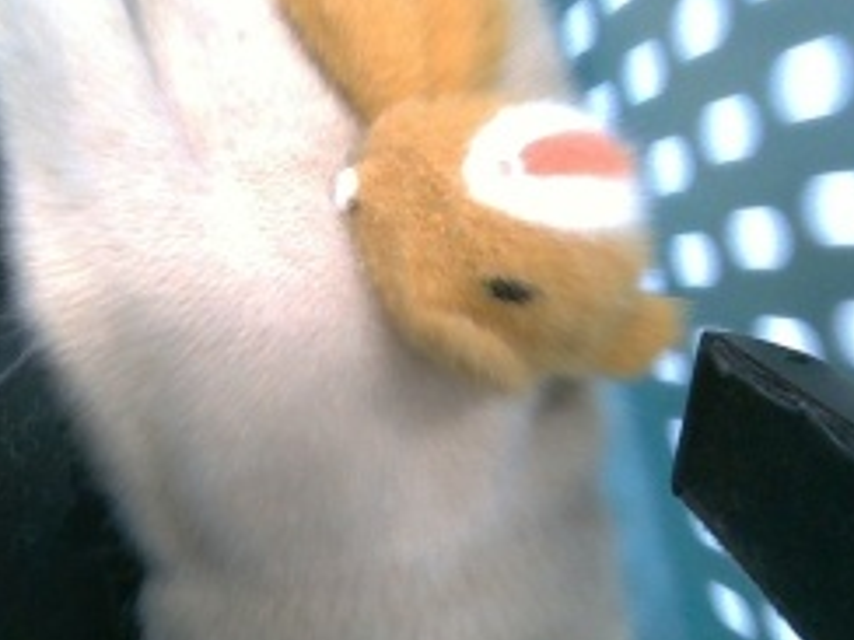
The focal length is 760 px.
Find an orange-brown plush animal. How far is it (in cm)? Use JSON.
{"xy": [491, 201], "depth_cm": 9.8}
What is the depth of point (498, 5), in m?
0.120
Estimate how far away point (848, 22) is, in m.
0.081
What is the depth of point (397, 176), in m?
0.104
